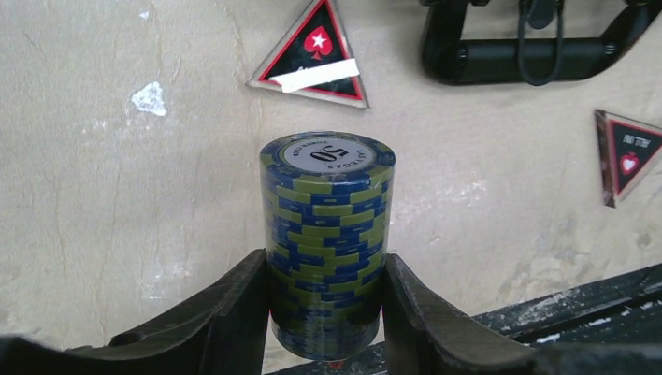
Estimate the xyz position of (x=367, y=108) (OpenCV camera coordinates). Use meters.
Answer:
(0.021, -0.046, 0.232)

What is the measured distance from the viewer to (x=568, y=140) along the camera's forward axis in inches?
10.50

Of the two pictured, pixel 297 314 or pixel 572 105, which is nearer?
pixel 297 314

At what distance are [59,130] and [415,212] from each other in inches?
8.04

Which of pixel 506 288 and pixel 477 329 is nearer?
pixel 477 329

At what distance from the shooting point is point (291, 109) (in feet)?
0.756

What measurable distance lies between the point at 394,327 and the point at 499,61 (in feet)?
0.566

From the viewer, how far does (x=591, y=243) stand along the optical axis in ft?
0.945

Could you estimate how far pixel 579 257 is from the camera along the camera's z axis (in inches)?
11.36

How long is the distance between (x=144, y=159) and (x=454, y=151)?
0.599ft

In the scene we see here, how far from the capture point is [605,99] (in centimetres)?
26.6

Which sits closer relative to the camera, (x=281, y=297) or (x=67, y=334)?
(x=281, y=297)

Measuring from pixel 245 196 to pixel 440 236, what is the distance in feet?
0.420

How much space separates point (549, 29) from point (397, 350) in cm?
21.1

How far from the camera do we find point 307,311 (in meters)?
0.122

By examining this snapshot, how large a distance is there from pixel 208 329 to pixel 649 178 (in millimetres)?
333

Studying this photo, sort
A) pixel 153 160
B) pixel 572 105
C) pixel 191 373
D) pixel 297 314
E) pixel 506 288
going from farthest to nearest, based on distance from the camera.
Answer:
pixel 506 288 > pixel 572 105 > pixel 153 160 > pixel 297 314 > pixel 191 373

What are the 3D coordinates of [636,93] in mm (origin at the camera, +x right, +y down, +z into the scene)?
(212, -65, 269)

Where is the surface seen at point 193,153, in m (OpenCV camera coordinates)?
(-0.076, -0.018, 0.226)

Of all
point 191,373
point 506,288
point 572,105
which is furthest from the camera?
point 506,288

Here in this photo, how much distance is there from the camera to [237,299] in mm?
98

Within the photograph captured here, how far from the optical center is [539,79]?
0.224 m

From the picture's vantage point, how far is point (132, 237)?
22.9cm
